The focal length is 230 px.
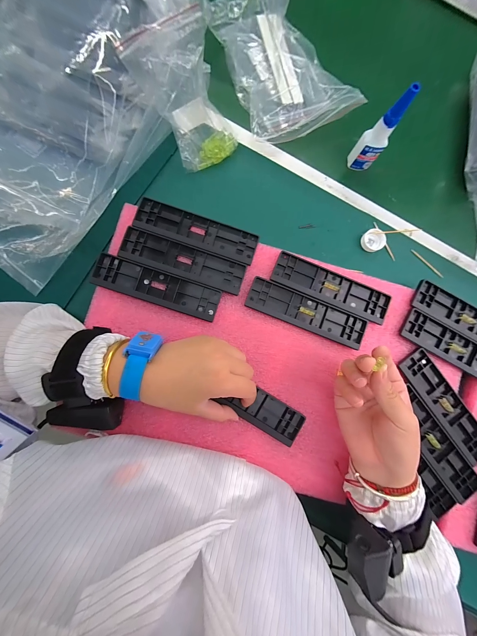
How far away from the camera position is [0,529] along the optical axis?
0.155 metres

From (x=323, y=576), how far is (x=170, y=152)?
1.686ft

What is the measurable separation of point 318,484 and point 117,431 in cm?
25.5

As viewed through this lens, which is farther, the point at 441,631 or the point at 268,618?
the point at 441,631

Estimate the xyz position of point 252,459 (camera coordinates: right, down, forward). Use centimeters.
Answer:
(1.8, 17.7, 29.2)

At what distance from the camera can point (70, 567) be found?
161 mm

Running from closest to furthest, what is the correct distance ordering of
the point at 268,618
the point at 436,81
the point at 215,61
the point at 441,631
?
the point at 268,618 < the point at 441,631 < the point at 215,61 < the point at 436,81

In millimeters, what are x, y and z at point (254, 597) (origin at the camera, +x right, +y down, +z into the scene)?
(12, 209, 175)

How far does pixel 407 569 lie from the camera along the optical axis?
0.231 meters

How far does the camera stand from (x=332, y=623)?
0.183 metres

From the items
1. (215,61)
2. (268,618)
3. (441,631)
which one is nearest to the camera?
(268,618)

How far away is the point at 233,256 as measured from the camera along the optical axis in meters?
0.305

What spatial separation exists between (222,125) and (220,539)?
48.0 cm

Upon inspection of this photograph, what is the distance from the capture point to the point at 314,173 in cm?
34.9

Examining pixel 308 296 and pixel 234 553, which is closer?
pixel 234 553

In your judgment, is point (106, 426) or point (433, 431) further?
point (433, 431)

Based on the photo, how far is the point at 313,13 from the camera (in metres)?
0.461

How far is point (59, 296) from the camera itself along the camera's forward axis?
0.319 metres

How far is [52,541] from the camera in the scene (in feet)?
0.548

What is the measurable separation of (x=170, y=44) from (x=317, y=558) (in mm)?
543

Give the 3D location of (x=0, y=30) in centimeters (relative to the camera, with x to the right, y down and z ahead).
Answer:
(-29.5, -35.6, 29.0)

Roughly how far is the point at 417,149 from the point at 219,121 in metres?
0.351

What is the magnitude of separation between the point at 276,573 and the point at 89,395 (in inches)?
8.95
